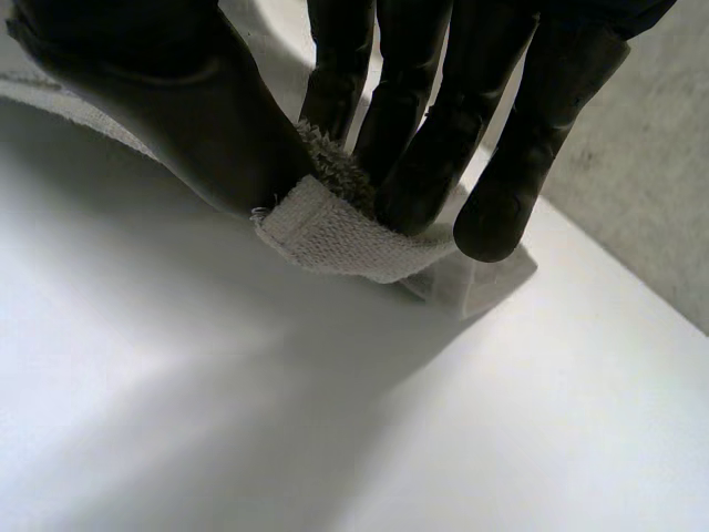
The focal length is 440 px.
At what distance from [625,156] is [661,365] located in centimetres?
26.7

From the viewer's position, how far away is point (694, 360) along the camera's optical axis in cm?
45.7

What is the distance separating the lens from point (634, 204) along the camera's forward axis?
21.57 inches

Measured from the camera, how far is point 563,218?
58.7 cm

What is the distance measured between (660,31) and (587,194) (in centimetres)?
19.6

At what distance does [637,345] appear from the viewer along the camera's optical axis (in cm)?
42.2

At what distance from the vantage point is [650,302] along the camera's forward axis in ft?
1.692

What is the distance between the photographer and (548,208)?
0.592m

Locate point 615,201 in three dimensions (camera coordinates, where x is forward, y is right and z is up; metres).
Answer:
(0.561, 0.343, 0.079)

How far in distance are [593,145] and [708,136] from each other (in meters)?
0.116

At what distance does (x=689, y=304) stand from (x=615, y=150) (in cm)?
21.2

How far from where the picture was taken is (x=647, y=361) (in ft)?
1.338

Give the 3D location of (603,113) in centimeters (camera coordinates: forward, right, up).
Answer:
(54.6, 31.9, 18.8)

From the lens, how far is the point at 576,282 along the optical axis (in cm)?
45.9

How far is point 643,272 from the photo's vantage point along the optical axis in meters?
0.559

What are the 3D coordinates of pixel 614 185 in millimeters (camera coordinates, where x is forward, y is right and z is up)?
(558, 339, 99)

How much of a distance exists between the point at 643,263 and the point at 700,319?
9.1cm

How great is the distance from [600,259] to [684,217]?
10.4 centimetres
